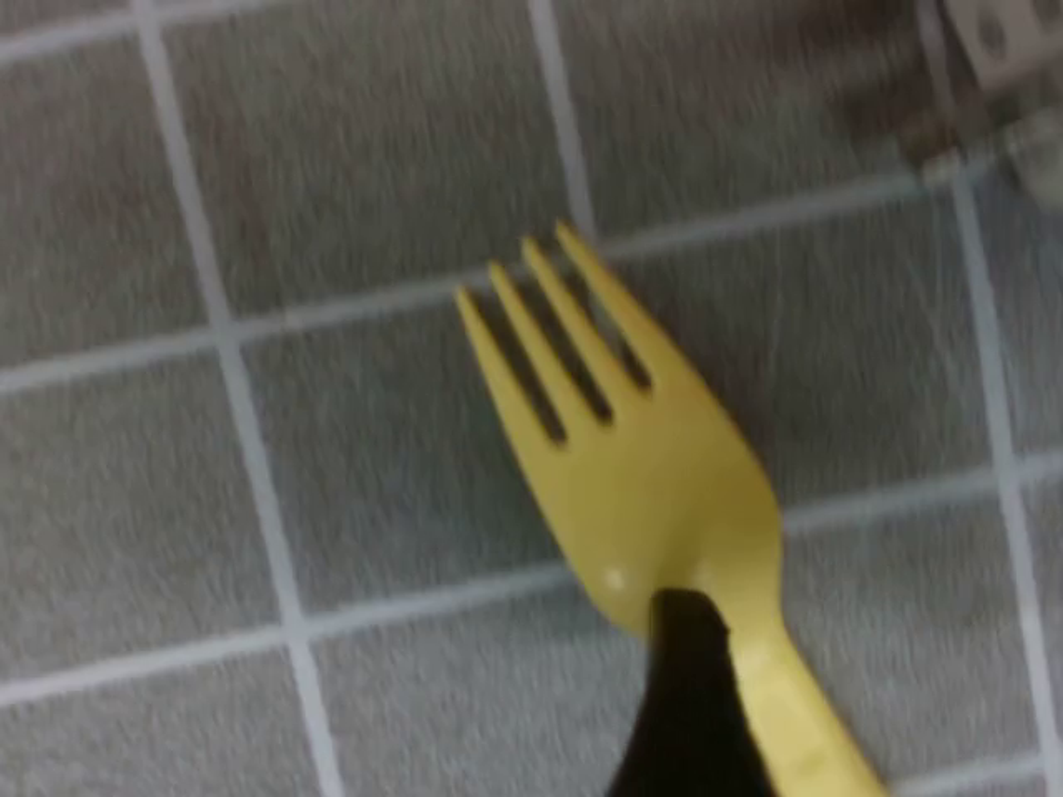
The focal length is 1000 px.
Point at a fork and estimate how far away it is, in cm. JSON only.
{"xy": [655, 498], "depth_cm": 13.1}
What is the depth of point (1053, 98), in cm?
12.9
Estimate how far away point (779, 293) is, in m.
0.14
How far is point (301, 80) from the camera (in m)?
0.14
